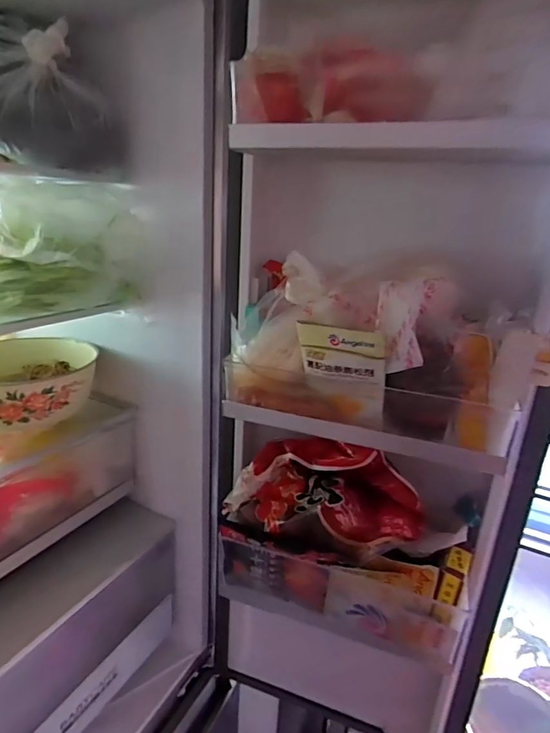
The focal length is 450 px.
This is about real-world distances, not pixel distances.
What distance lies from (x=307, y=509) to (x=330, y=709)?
1.571 ft

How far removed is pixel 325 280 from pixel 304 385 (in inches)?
4.51

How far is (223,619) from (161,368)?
444mm

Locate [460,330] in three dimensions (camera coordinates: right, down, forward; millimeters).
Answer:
(160, -31, 385)

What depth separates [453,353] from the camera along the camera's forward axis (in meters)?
0.391

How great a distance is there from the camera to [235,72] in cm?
39.1

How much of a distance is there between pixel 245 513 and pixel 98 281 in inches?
13.60

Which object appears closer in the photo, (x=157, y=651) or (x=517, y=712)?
(x=157, y=651)

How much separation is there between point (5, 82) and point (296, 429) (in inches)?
19.73

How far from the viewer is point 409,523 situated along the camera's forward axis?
1.578 feet

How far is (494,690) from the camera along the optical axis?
1.323m

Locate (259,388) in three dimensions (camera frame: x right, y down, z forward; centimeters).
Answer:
(-1.7, 2.4, 48.1)

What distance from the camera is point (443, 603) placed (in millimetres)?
475

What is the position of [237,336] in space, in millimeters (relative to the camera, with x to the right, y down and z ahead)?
(-40, -33, 486)

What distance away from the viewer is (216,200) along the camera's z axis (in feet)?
1.942

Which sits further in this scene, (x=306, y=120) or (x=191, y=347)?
(x=191, y=347)

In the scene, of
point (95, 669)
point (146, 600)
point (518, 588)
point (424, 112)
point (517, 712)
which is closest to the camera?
point (424, 112)

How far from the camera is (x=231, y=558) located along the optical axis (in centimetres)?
56.7

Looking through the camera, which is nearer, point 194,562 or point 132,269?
point 132,269

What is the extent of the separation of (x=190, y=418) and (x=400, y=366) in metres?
0.394

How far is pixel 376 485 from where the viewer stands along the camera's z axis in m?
0.501

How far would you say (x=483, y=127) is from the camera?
0.351 metres

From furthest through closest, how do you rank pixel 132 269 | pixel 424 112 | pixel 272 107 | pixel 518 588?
pixel 518 588, pixel 132 269, pixel 272 107, pixel 424 112
